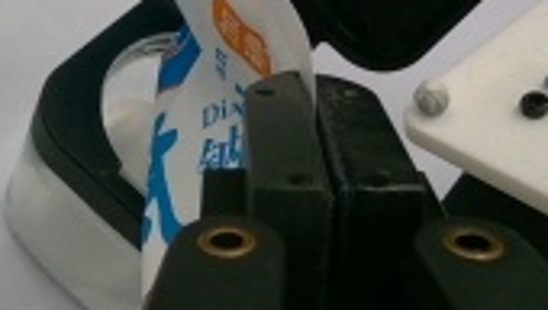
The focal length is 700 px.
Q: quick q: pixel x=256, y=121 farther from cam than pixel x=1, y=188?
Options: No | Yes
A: No
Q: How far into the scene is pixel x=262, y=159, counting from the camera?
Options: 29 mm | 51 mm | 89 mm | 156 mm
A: 89 mm
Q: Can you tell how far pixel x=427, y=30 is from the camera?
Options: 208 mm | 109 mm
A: 208 mm
